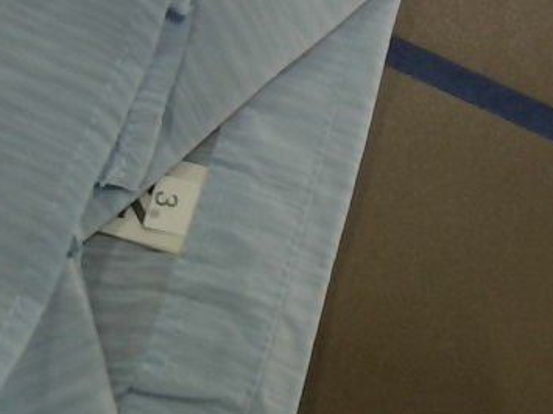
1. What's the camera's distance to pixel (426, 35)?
About 0.215 m
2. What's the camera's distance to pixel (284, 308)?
About 0.191 m
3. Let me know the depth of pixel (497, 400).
About 0.198 m
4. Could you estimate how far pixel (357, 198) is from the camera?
About 0.202 m
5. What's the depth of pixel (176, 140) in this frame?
About 0.196 m
